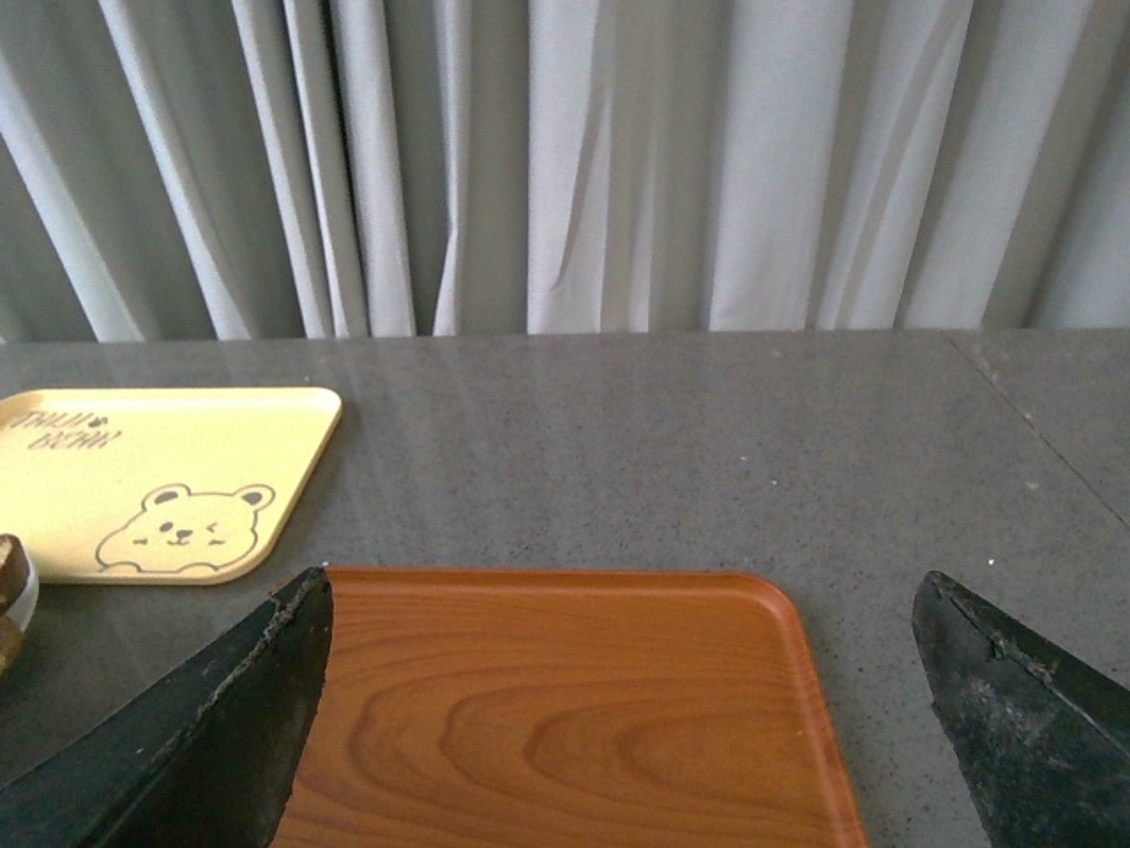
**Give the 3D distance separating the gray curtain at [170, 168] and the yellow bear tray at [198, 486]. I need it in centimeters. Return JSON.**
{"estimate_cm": 31.2}

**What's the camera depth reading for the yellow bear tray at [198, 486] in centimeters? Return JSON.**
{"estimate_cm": 52.1}

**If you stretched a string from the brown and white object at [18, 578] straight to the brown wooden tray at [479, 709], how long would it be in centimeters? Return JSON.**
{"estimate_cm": 25.4}

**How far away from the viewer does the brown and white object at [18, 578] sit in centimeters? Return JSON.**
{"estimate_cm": 36.9}

